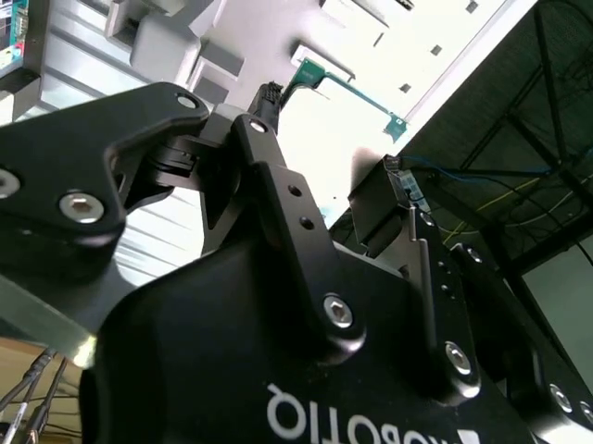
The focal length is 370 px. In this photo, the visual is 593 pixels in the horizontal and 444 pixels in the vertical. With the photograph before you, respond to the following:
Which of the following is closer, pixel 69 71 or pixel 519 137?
pixel 69 71

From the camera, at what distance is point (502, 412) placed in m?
0.083

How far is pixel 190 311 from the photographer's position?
6.3 centimetres

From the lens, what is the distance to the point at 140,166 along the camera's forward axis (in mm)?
106

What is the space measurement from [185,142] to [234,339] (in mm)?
63

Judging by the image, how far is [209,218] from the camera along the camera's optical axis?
113mm

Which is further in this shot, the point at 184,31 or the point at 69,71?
the point at 69,71

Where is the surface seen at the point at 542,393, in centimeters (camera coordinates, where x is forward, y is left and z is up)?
(8.9, -6.1, -4.2)

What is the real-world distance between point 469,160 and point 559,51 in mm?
397

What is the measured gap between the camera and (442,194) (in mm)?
1388

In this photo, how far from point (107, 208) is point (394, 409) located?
64 mm

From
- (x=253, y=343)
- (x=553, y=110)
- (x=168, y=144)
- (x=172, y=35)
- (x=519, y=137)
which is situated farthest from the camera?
(x=519, y=137)

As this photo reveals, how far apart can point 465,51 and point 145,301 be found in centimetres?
35.0

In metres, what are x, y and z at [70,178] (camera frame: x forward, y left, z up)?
(0.065, 0.040, 0.008)

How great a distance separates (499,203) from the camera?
1439mm

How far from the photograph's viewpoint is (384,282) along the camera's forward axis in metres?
0.096

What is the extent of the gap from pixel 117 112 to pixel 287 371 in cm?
7.0

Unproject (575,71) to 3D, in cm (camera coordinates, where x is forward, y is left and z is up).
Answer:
(111.0, -86.1, 45.7)

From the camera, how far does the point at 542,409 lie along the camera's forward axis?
0.286 feet

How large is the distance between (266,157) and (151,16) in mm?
131

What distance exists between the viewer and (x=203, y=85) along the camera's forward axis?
0.327 metres

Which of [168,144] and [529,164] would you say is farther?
[529,164]

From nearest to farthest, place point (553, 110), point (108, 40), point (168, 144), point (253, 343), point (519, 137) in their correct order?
point (253, 343) → point (168, 144) → point (108, 40) → point (553, 110) → point (519, 137)
